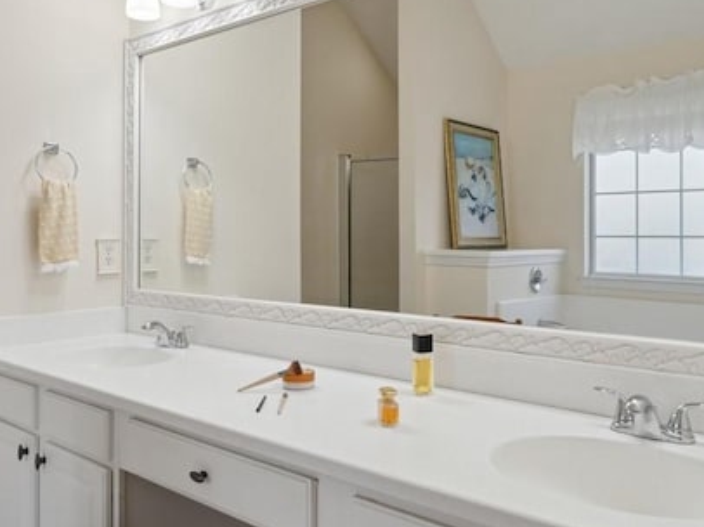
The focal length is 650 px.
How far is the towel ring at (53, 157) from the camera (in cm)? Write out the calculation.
Endpoints: (32, 163), (78, 163)
True span ≈ 16.4 cm
Apparent span = 78 − 32 = 46 px
Depth = focal length × true span / apparent span = 650 × 16.4 / 46 = 231.7 cm
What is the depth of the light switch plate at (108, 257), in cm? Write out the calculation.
Endpoints: (107, 238), (107, 276)
True span ≈ 14.8 cm
Apparent span = 276 − 238 = 38 px
Depth = focal length × true span / apparent span = 650 × 14.8 / 38 = 253.2 cm
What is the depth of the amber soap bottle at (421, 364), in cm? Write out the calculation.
Endpoints: (422, 333), (422, 395)
True span ≈ 15.0 cm
Apparent span = 395 − 333 = 62 px
Depth = focal length × true span / apparent span = 650 × 15.0 / 62 = 157.3 cm
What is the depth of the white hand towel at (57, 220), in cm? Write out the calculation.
Endpoints: (58, 180), (58, 271)
True span ≈ 32.0 cm
Apparent span = 271 − 180 = 91 px
Depth = focal length × true span / apparent span = 650 × 32.0 / 91 = 228.6 cm
